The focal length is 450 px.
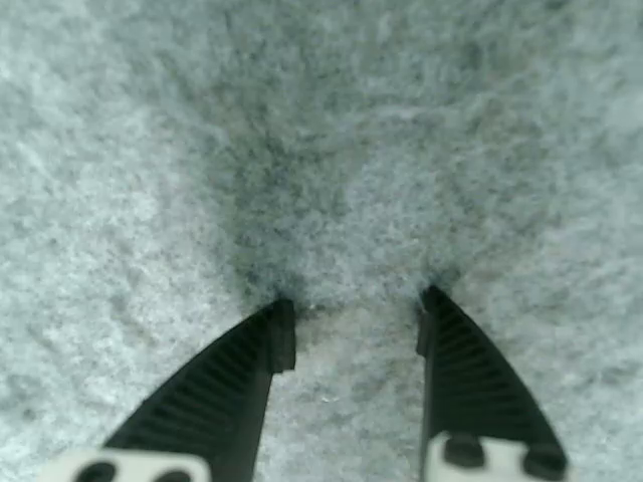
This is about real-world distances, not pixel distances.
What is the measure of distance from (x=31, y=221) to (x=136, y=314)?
0.135ft

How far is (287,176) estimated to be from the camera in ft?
0.407

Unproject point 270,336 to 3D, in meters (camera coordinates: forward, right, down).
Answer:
(0.118, -0.013, 0.024)

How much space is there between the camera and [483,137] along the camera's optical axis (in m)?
0.117

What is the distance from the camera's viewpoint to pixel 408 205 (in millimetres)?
128

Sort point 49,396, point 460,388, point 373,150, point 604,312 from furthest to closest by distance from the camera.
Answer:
point 49,396
point 604,312
point 373,150
point 460,388

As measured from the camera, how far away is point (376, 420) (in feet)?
0.548

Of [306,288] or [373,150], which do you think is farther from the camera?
[306,288]

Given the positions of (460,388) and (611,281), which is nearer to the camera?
(460,388)

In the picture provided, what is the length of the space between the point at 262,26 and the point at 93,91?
44 mm

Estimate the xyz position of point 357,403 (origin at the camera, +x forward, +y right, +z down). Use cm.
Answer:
(16.1, 1.3, 5.7)

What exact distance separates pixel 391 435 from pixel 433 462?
0.108 metres

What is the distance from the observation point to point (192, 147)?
0.119m

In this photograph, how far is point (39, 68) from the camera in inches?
4.18

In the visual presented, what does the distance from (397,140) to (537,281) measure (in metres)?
0.064

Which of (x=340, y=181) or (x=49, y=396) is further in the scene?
(x=49, y=396)

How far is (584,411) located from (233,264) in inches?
4.91

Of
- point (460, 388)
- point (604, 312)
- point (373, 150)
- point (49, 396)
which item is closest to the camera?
point (460, 388)

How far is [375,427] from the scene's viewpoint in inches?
6.67

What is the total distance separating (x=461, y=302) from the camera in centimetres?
14.5

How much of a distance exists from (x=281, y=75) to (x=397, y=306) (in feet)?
0.249

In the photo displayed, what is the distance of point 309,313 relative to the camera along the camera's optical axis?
0.142 metres

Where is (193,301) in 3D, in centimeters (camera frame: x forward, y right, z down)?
(14.6, -4.1, 1.9)
